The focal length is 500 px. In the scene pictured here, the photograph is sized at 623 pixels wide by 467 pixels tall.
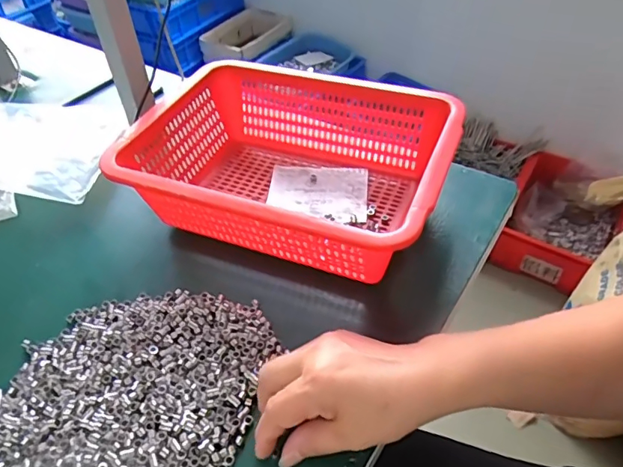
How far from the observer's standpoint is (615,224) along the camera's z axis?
60.15 inches

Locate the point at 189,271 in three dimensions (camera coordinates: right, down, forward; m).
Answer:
(-0.125, 0.039, 0.508)

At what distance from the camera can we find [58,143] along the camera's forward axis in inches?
24.49

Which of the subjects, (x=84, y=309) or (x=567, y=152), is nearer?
(x=84, y=309)

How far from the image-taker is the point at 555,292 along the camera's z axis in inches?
55.32

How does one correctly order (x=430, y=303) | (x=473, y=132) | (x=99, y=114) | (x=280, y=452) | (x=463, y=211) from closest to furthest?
(x=280, y=452) < (x=430, y=303) < (x=463, y=211) < (x=99, y=114) < (x=473, y=132)

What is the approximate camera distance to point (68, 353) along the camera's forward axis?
0.43 metres

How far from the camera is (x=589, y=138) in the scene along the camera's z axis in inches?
59.08

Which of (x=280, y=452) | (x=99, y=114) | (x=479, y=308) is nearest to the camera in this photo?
(x=280, y=452)

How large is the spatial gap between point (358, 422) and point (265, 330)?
5.32 inches

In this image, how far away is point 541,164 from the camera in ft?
5.30

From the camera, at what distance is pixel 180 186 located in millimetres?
431

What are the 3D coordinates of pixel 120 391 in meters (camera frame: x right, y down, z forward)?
(-0.151, 0.125, 0.395)

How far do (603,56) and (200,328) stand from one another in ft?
3.97

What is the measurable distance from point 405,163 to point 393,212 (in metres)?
0.07

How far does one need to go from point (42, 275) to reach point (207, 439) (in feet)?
0.86

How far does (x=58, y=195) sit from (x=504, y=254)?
1.20 meters

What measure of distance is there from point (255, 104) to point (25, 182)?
0.917 feet

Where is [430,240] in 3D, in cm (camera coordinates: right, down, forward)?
(11.9, 0.7, 49.9)

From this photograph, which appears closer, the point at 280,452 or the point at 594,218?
the point at 280,452

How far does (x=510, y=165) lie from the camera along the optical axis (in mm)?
1632

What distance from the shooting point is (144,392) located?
0.39 meters
